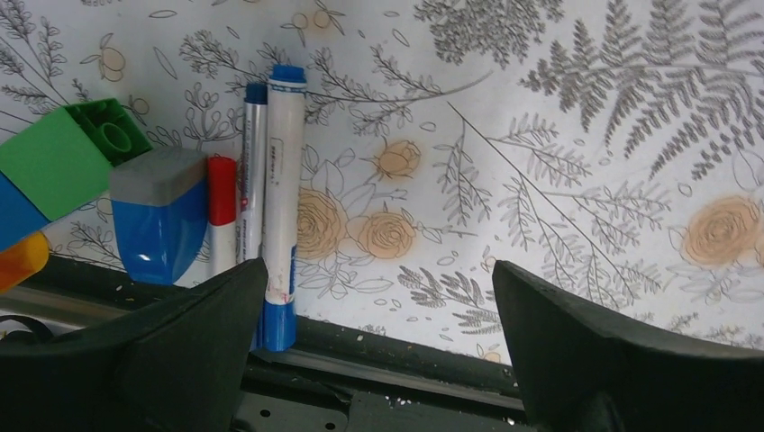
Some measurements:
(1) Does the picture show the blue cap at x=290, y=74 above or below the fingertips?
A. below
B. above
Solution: B
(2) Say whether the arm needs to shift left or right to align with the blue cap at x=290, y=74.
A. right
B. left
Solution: B
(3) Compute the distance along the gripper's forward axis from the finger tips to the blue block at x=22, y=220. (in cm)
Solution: 1.7 cm
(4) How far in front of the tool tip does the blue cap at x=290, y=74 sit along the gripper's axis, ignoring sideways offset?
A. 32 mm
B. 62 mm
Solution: B
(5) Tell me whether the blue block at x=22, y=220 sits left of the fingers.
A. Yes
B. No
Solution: A
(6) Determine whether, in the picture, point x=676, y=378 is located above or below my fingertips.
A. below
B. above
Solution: A
